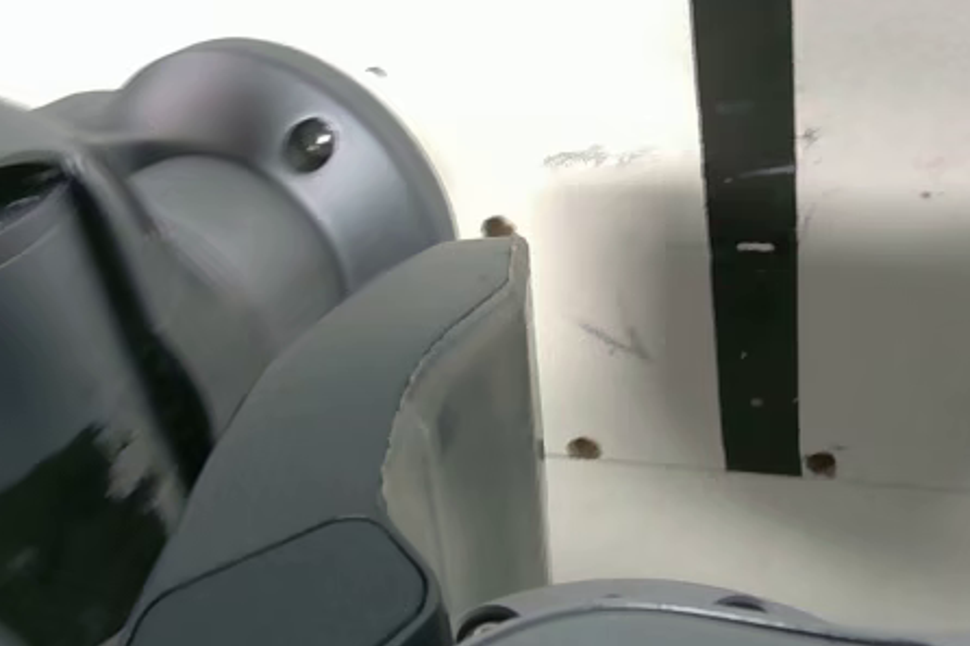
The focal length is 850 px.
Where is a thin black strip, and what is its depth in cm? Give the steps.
Position in the image: (747, 172)
Edges: (704, 163), (795, 160)
Size in pixels = √((795 − 704)² + (163 − 160)²) = 91 px
Physical size ≈ 1.9 cm
Depth = focal length × physical size / size in pixels = 850 × 1.9 / 91 = 17.7 cm
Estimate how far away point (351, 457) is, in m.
0.080
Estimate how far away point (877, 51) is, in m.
0.165
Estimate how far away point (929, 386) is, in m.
0.200
